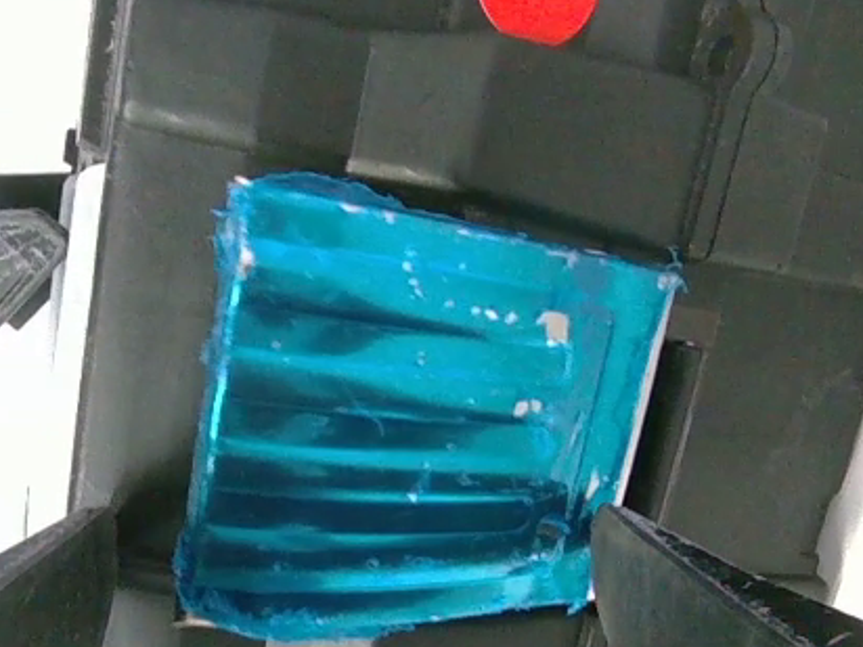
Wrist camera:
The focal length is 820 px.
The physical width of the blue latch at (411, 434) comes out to eight centimetres.
